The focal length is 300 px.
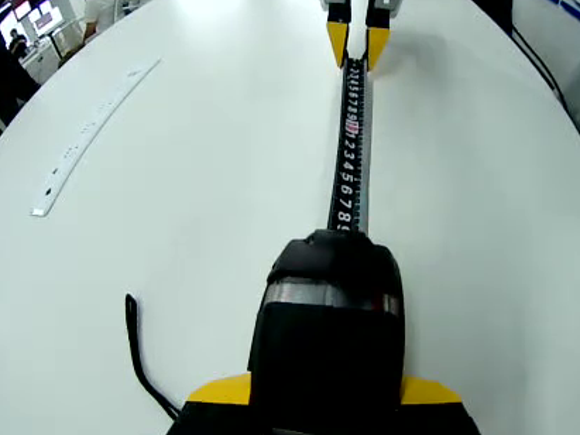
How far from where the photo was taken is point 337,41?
0.867 ft

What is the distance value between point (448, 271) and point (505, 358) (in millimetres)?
66

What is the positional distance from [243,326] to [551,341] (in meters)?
0.194

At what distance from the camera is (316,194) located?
20.8 centimetres

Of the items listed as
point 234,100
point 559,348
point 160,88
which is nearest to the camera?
point 559,348

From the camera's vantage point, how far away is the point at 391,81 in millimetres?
279

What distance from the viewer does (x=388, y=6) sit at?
243 millimetres

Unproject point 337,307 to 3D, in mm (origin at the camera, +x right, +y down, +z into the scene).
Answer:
(13, 25, 78)

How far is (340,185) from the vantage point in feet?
0.671

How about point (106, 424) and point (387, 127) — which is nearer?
point (106, 424)

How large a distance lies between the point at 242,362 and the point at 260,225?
9.0 centimetres

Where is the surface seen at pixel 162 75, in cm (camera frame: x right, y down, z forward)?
(-19.3, -21.1, 38.0)

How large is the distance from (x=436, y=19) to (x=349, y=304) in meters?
0.544

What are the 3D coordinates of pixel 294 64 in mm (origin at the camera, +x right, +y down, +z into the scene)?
(0, -183, 324)

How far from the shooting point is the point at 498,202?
0.593 feet

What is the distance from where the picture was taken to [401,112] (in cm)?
24.8

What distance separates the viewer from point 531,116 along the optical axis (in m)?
0.230

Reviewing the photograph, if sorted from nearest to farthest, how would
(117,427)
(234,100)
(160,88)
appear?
(117,427), (234,100), (160,88)

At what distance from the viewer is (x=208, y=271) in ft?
0.618

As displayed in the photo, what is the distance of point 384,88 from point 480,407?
0.285 m

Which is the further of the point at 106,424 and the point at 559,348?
the point at 106,424

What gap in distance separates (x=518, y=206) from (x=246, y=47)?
0.392 metres

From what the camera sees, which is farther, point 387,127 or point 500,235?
point 387,127
